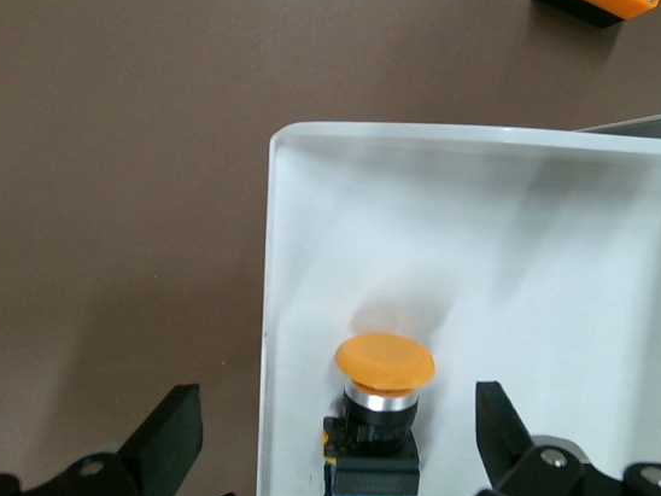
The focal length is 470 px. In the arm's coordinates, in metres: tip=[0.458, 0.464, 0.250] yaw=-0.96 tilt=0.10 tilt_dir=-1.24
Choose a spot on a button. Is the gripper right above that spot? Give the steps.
Button: pixel (384, 365)
Spot straight below the gripper: (337, 368)
Error right in the image ≈ 0.018 m
Error up in the image ≈ 0.005 m
Image right, in the arm's axes = (cos(yaw), sin(yaw)) = (cos(-0.96), sin(-0.96)) = (0.574, -0.819)
Image up, in the arm's axes = (-sin(yaw), cos(yaw)) = (0.819, 0.574)
Move = error right · image right + error up · image up = 0.018 · (0.574, -0.819) + 0.005 · (0.819, 0.574) = (0.014, -0.012) m
New position = tip + move = (0.458, 0.464) + (0.014, -0.012) = (0.472, 0.452) m
Distance to move = √(0.014² + (-0.012)²) = 0.018 m
Lined up (within 0.02 m)? 0.018 < 0.02, so yes
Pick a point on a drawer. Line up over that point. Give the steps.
Drawer: pixel (547, 233)
Spot straight below the gripper: (337, 368)
Error right in the image ≈ 0.093 m
Error up in the image ≈ 0.047 m
Image right, in the arm's axes = (cos(yaw), sin(yaw)) = (cos(-0.96), sin(-0.96)) = (0.574, -0.819)
Image up, in the arm's axes = (-sin(yaw), cos(yaw)) = (0.819, 0.574)
Move = error right · image right + error up · image up = 0.093 · (0.574, -0.819) + 0.047 · (0.819, 0.574) = (0.092, -0.049) m
New position = tip + move = (0.458, 0.464) + (0.092, -0.049) = (0.550, 0.415) m
Distance to move = √(0.092² + (-0.049)²) = 0.104 m
Lined up to begin with (within 0.02 m)? 0.104 ≥ 0.02, so no
